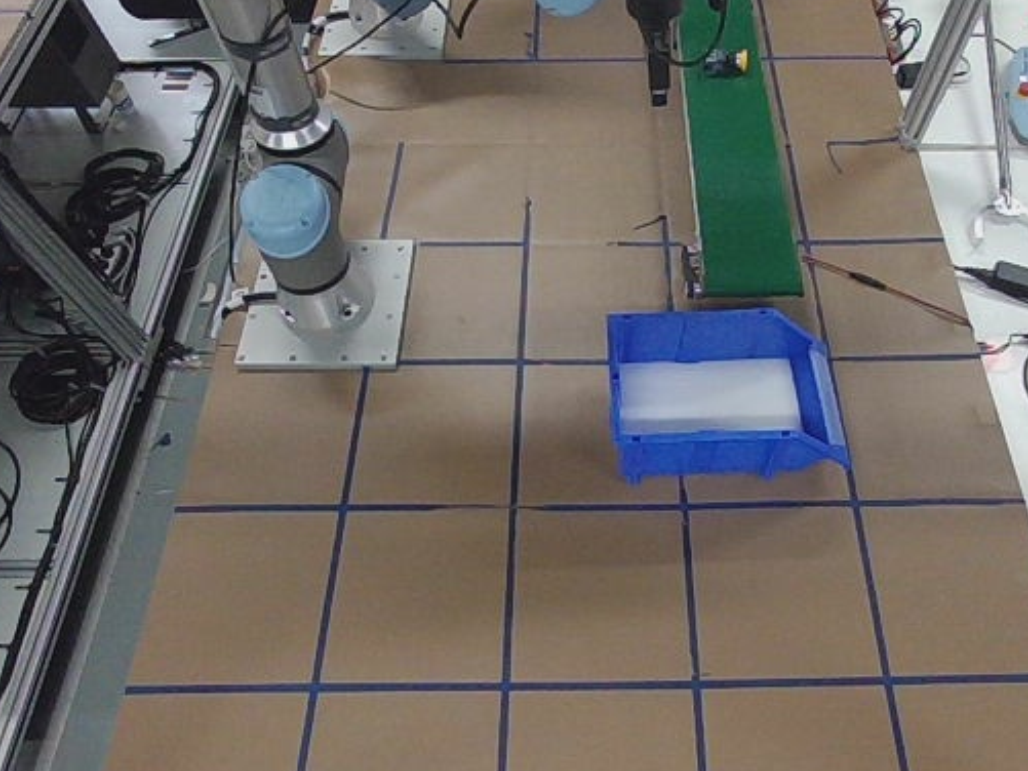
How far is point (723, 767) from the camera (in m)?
0.90
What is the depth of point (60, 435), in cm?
185.8
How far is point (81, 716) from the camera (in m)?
1.68
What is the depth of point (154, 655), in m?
0.97
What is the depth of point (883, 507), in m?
1.06
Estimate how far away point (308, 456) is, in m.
1.10
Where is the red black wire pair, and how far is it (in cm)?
(862, 279), 125.3 cm
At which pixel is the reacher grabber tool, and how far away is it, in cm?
(1004, 204), 142.0 cm
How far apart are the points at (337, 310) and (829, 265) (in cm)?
80.2
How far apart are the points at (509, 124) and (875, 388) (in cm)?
83.5
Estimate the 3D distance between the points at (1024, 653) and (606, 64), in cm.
125.8
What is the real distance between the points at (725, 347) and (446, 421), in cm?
42.9
